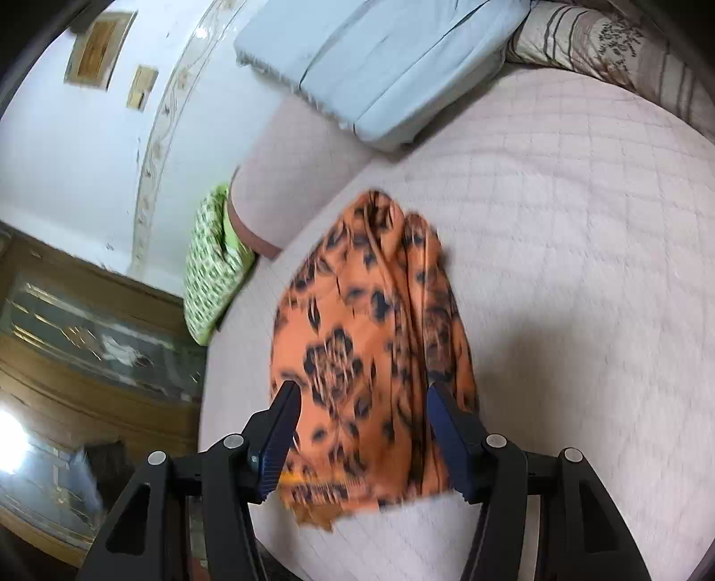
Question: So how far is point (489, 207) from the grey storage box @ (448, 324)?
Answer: I can't spot any grey storage box.

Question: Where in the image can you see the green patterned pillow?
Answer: (214, 263)

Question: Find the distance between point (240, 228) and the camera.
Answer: About 65.9 centimeters from the camera.

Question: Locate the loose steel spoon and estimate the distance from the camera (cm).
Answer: I can't see the loose steel spoon here.

